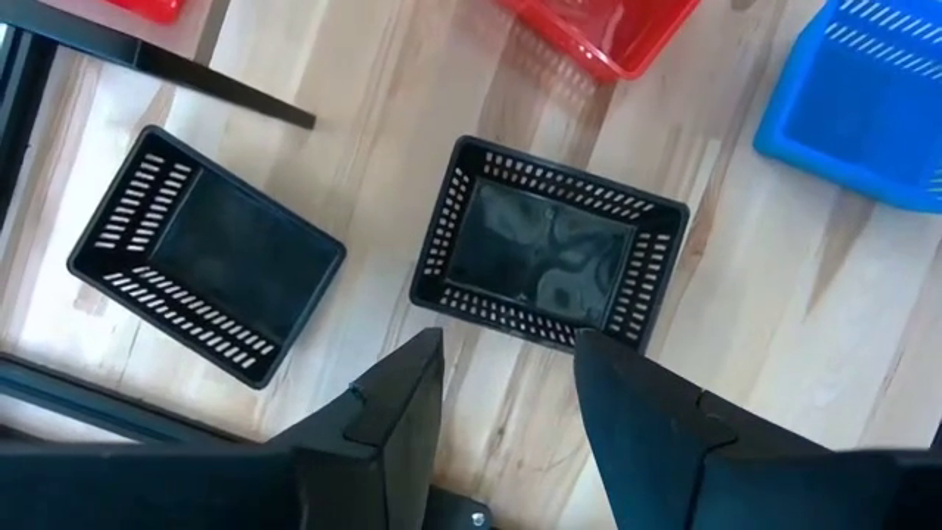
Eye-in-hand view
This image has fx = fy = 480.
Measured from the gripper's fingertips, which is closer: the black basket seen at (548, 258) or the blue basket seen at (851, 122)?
black basket
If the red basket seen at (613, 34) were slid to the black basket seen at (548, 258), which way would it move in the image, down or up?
down
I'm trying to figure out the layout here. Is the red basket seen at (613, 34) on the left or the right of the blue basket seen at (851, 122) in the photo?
left
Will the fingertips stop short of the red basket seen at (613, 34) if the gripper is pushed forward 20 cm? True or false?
True.
